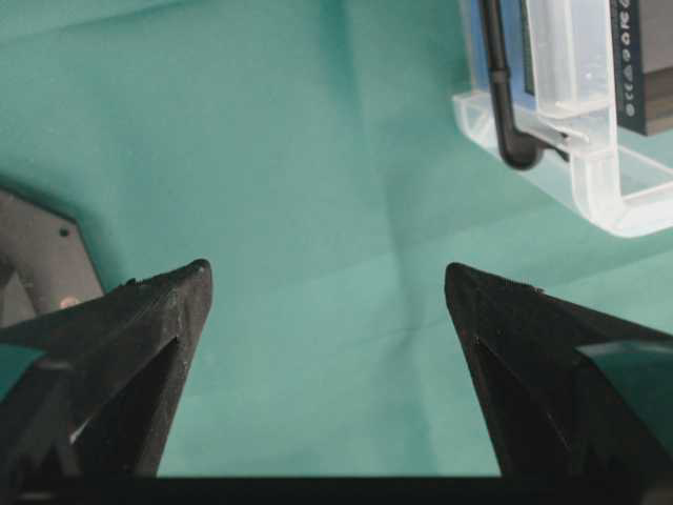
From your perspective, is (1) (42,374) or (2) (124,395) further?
(2) (124,395)

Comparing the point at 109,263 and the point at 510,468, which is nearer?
the point at 510,468

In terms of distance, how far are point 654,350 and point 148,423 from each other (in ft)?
0.297

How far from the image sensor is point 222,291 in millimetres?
433

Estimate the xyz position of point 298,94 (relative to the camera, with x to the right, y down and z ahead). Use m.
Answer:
(-0.016, -0.090, 0.394)

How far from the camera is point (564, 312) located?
0.392 ft

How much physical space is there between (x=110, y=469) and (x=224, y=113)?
29.3 cm

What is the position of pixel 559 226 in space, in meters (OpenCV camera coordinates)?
(0.163, -0.015, 0.467)

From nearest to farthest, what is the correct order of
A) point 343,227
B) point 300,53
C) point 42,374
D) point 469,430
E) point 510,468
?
point 42,374, point 510,468, point 300,53, point 343,227, point 469,430

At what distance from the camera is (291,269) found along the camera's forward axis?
437mm

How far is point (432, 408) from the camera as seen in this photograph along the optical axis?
0.505m

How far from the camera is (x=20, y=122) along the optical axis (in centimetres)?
37.0

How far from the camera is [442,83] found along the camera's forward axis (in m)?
0.411

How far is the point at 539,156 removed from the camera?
0.318 m

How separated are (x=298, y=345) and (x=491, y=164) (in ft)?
0.583

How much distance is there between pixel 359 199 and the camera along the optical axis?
0.428 m

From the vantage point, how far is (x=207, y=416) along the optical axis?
1.539ft

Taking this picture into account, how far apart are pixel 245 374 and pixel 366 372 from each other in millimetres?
87

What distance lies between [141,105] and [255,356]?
7.16 inches

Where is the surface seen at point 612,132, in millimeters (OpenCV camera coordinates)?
(111, -45, 259)

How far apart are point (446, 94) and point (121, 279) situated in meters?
0.232

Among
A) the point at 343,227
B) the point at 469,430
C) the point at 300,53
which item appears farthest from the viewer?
the point at 469,430

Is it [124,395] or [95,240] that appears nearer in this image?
[124,395]
